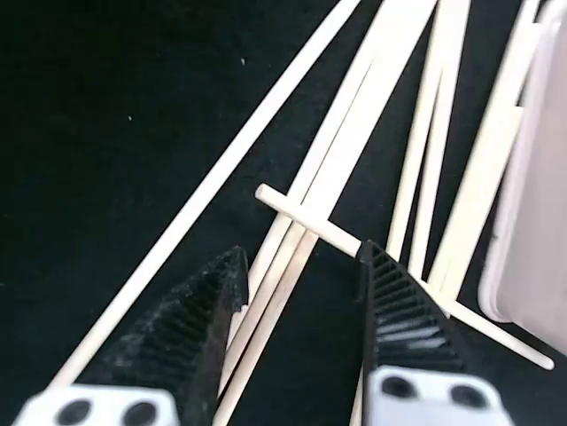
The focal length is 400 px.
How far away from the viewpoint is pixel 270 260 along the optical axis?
14.5cm

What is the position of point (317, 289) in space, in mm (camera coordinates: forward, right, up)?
(159, 15, -33)

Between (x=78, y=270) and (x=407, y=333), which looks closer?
(x=407, y=333)

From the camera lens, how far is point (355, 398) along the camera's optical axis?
0.586 feet

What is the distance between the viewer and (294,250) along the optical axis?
14.8 centimetres

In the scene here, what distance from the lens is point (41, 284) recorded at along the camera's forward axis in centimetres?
12.5

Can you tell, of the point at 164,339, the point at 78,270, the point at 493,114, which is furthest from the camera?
the point at 493,114

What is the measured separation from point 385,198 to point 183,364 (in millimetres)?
101

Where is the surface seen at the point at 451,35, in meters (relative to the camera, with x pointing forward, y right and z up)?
(0.148, 0.063, 0.063)

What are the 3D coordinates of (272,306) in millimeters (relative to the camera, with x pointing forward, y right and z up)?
(150, -2, -37)

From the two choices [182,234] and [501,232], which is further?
[501,232]

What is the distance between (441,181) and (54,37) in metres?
0.144

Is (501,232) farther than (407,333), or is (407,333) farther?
(501,232)

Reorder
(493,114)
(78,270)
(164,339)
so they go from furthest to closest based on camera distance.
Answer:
1. (493,114)
2. (78,270)
3. (164,339)

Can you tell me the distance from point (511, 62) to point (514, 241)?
74 mm

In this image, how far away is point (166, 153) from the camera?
4.99 inches

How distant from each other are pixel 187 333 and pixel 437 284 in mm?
118

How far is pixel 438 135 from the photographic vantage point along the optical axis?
0.513 feet

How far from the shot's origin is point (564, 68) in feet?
0.521

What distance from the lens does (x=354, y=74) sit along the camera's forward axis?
0.138 metres

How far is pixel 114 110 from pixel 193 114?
2.3 centimetres

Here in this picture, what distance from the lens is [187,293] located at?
0.107 m

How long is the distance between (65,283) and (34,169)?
3.7cm
